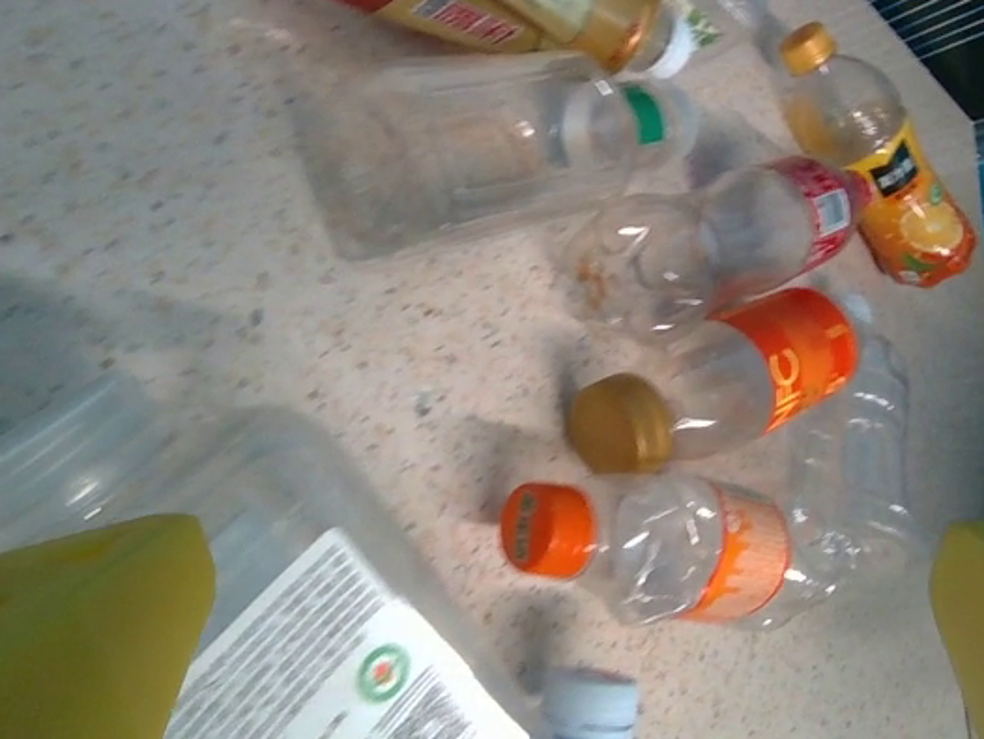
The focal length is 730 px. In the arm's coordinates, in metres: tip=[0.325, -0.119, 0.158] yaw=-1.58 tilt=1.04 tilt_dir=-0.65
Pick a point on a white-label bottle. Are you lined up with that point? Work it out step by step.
White-label bottle: pixel (318, 629)
Spot straight below the gripper: (257, 531)
Gap right in the image ≈ 0.016 m
Gap up in the image ≈ -0.022 m
Image right, in the arm's axes = (cos(yaw), sin(yaw)) = (cos(-1.58), sin(-1.58)) = (-0.009, -1.000)
Image up, in the arm's axes = (-sin(yaw), cos(yaw)) = (1.000, -0.009)
Move = gap right × image right + gap up × image up = 0.016 × (-0.009, -1.000) + (-0.022) × (1.000, -0.009) = (-0.022, -0.016) m
Target = tip + move = (0.325, -0.119) + (-0.022, -0.016) = (0.303, -0.135) m
Distance to move = √((-0.022)² + (-0.016)²) = 0.027 m
Lined up (within 0.02 m)? 0.027 ≥ 0.02, so no
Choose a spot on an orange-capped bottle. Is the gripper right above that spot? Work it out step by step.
Orange-capped bottle: pixel (653, 543)
Spot straight below the gripper: (257, 531)
Gap right in the image ≈ 0.138 m
Gap up in the image ≈ -0.006 m
Image right, in the arm's axes = (cos(yaw), sin(yaw)) = (cos(-1.58), sin(-1.58)) = (-0.009, -1.000)
Image up, in the arm's axes = (-sin(yaw), cos(yaw)) = (1.000, -0.009)
Move = gap right × image right + gap up × image up = 0.138 × (-0.009, -1.000) + (-0.006) × (1.000, -0.009) = (-0.007, -0.138) m
Target = tip + move = (0.325, -0.119) + (-0.007, -0.138) = (0.318, -0.257) m
Distance to move = √((-0.007)² + (-0.138)²) = 0.138 m
Lined up (within 0.02 m)? 0.138 ≥ 0.02, so no
